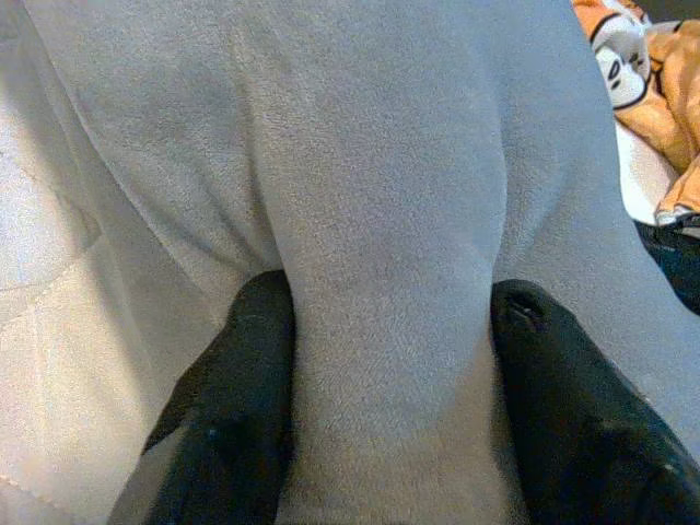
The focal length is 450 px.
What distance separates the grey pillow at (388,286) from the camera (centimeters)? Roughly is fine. Roughly 8 cm
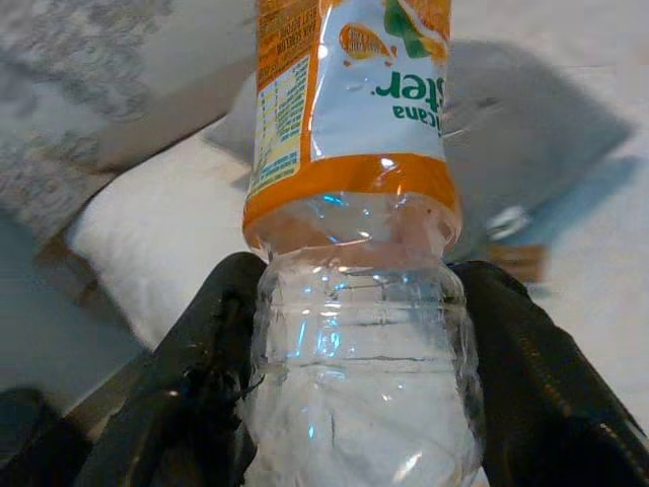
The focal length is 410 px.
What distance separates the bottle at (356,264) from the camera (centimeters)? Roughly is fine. Roughly 7 cm
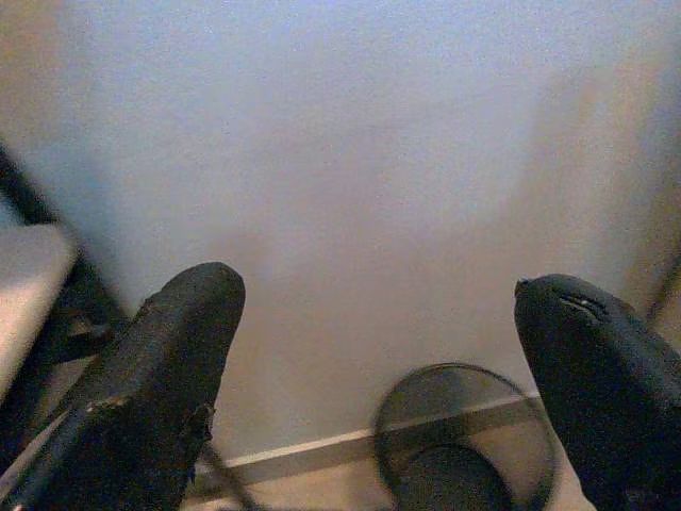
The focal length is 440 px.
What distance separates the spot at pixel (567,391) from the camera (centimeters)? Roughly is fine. Roughly 8 cm
